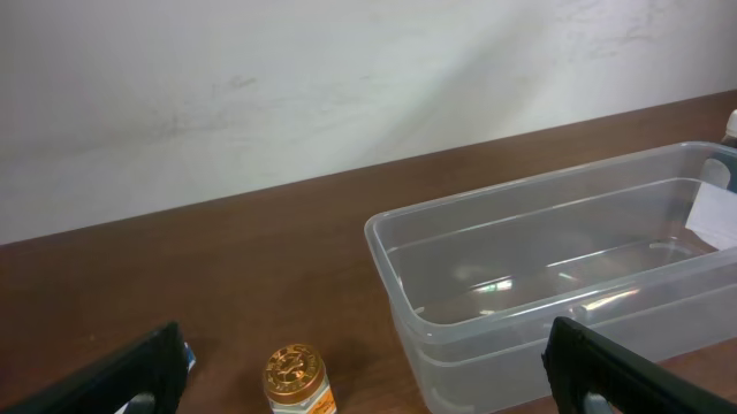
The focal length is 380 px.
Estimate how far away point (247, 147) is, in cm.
58.7
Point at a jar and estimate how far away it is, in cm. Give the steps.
Location: (297, 391)
Opposite edges: (265, 392), (326, 375)
Size in the image = √((326 − 265)² + (392 − 375)²) = 63 px
Real size ≈ 3.9 cm
Distance = focal length × real size ÷ size in the image = 380 × 3.9 ÷ 63 = 23.5 cm
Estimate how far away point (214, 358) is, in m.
0.321
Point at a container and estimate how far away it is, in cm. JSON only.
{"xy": [571, 243], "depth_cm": 35.2}
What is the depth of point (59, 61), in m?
0.487
